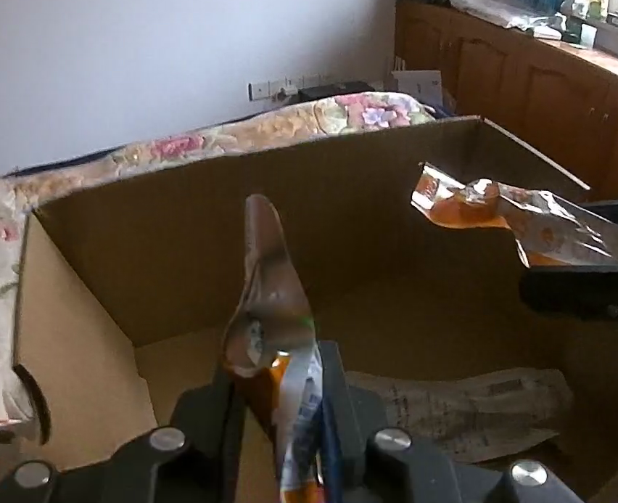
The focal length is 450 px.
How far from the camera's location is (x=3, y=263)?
0.691 meters

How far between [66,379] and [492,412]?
22.5cm

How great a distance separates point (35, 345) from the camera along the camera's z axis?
146 millimetres

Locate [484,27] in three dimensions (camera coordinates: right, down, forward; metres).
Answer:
(0.695, -0.858, 1.484)

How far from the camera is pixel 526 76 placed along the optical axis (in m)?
1.391

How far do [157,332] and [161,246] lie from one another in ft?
0.231

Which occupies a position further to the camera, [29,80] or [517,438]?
[29,80]

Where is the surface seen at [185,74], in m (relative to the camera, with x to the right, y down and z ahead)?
(-0.508, -0.736, 1.701)

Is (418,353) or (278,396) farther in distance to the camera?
(418,353)

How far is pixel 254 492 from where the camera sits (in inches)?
8.43

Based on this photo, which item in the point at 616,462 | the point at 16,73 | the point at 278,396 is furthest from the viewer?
the point at 16,73

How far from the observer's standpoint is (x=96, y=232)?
0.736 ft

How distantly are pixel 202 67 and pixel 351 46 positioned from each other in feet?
2.343

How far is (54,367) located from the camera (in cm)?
15.6

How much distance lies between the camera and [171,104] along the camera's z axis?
1.755 meters

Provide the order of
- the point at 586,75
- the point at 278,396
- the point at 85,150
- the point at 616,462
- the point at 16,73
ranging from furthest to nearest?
1. the point at 85,150
2. the point at 16,73
3. the point at 586,75
4. the point at 616,462
5. the point at 278,396

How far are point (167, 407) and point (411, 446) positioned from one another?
0.212 meters

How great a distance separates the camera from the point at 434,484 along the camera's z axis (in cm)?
6.6

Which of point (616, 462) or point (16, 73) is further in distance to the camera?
point (16, 73)

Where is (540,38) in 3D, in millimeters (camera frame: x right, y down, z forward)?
(833, -741, 1293)

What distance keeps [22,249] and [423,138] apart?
24.8 centimetres

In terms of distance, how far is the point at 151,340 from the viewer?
0.942 ft

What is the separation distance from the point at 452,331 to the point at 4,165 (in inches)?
74.85
